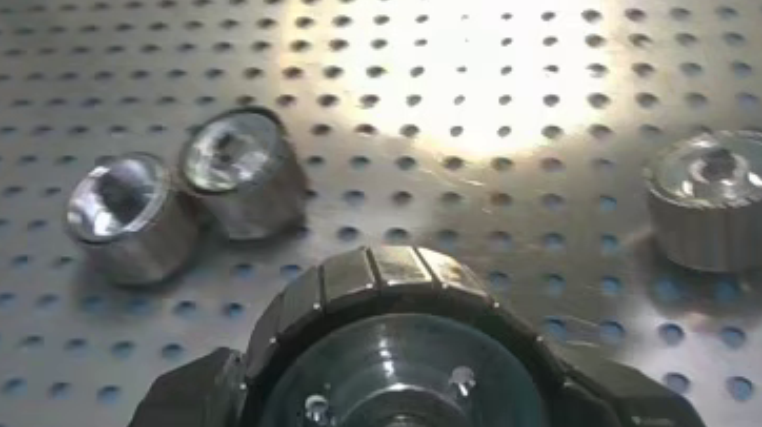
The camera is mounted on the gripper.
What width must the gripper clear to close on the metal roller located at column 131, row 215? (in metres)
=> 0.031 m
